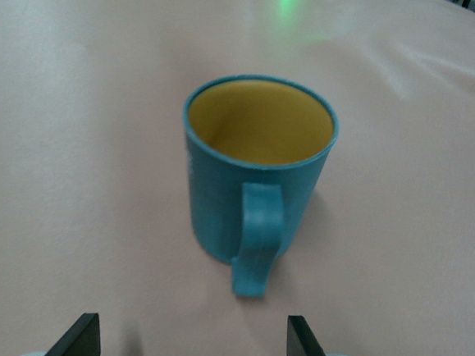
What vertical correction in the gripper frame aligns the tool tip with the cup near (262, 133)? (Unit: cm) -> It's 10.2 cm up in the gripper's frame.
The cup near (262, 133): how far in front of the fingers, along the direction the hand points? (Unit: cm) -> Looks like 5.4 cm.
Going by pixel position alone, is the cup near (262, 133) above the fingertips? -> Yes.
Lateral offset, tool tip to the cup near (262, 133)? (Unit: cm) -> 4.2 cm right, more or less.
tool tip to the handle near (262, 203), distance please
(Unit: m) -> Around 0.072 m, I'd say.
